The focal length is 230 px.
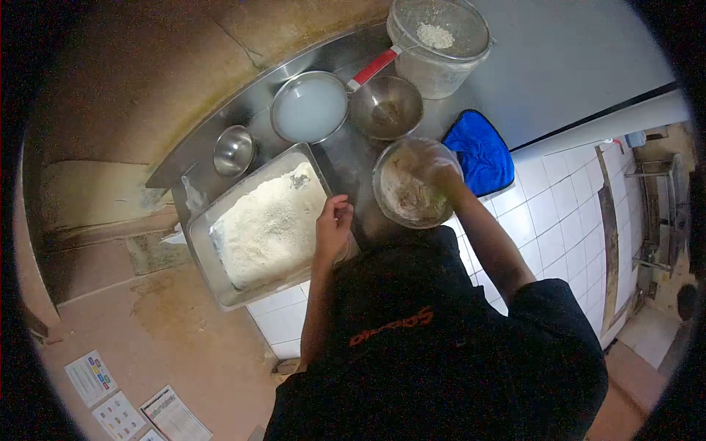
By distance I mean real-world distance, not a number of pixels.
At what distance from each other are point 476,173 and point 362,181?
0.333 metres

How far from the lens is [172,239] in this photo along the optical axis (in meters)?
0.999

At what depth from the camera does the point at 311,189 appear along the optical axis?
65.3 centimetres

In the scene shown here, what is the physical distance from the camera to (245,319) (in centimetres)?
150.7

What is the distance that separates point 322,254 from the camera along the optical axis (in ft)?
1.514

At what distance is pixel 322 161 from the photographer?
65.7cm

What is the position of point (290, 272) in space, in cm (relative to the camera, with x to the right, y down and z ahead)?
(-21.6, 15.3, 66.5)

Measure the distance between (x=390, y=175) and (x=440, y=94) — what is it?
28.0cm

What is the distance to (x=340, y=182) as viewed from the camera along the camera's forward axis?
2.145 ft

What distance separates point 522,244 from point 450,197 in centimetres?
145.8

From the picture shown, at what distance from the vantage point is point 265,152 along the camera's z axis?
2.248 ft

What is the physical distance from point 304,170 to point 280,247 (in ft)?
0.795

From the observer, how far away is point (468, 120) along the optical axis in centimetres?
57.3

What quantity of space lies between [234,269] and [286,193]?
35.8 cm

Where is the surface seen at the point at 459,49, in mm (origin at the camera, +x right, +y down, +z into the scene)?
(242, -424, 392)

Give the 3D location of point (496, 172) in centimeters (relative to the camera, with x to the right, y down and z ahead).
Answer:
(40.7, -14.9, 57.6)

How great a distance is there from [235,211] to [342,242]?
1.457 feet

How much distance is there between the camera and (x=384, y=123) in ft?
2.071
